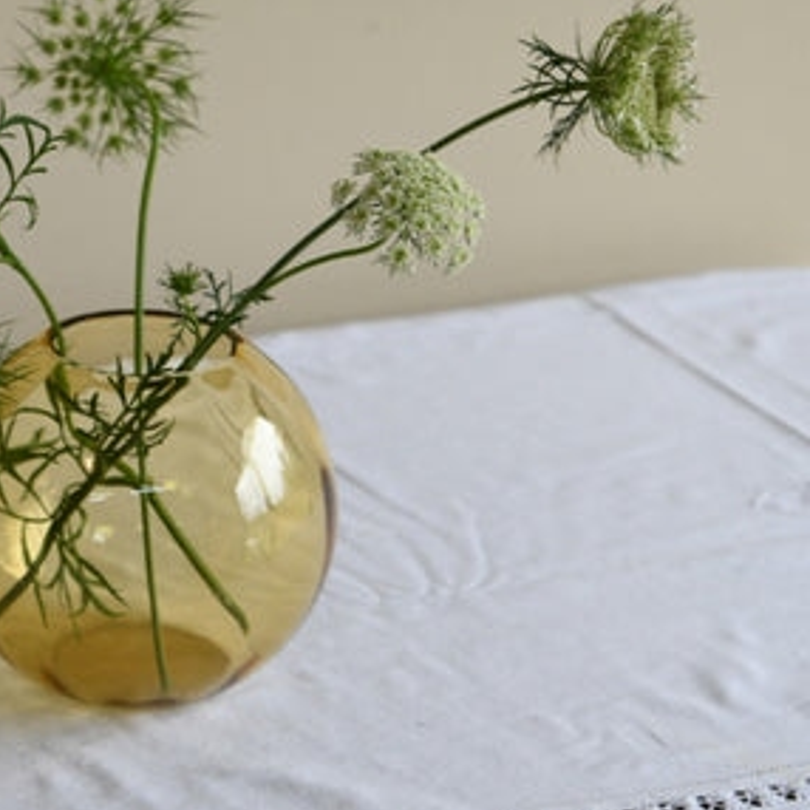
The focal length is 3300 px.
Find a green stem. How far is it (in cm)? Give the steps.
Pixel: (137, 366)
Opposite edges: (154, 100), (165, 689)
Apparent size = √((165 − 154)² + (689 − 100)²) = 589 px
True size ≈ 22.5 cm
Depth = focal length × true size ÷ apparent size = 3300 × 22.5 ÷ 589 = 126.1 cm
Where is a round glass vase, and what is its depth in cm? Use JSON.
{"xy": [188, 499], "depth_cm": 124.7}
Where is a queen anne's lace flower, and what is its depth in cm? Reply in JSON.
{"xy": [111, 60], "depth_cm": 120.2}
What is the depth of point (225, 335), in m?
1.279
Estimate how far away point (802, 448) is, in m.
1.556
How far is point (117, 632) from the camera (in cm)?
127.2
